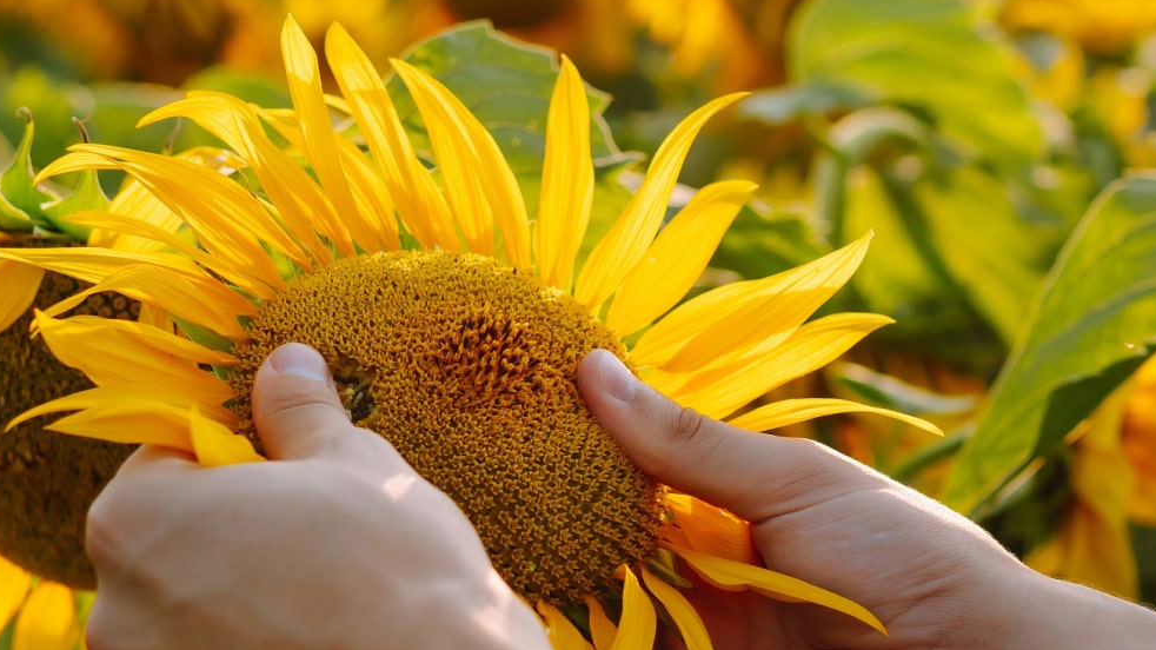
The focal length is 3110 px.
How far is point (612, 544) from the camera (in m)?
0.745
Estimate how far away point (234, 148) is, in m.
0.755
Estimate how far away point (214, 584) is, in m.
0.655
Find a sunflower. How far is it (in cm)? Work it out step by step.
Position in the image: (460, 339)
Opposite edges: (64, 157), (871, 617)
Span in pixels = √((871 - 64)² + (617 - 157)²) = 929 px
True span ≈ 22.2 cm
Distance = focal length · true span / span in pixels = 3110 · 22.2 / 929 = 74.3 cm
